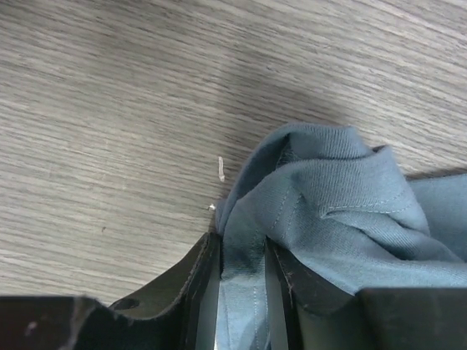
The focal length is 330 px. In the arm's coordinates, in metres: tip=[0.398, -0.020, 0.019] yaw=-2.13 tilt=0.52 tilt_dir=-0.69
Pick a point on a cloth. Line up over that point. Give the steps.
Cloth: at (332, 198)
Where the gripper would land: (241, 242)
Error right in the picture: about 0.040 m
Error up in the picture: about 0.021 m
Picture right, in the arm's axes = (cos(yaw), sin(yaw)) = (cos(-2.13), sin(-2.13)) = (-0.531, -0.848)
Picture up, in the arm's axes = (-sin(yaw), cos(yaw)) = (0.848, -0.531)
Move = error right * picture right + error up * picture up = 0.040 * (-0.531, -0.848) + 0.021 * (0.848, -0.531) = (-0.003, -0.045) m
Goal = tip + move = (0.398, -0.020) + (-0.003, -0.045) = (0.395, -0.065) m
Distance to move = sqrt((-0.003)^2 + (-0.045)^2) = 0.045 m
Lined up already (within 0.02 m)? 0.045 >= 0.02, so no
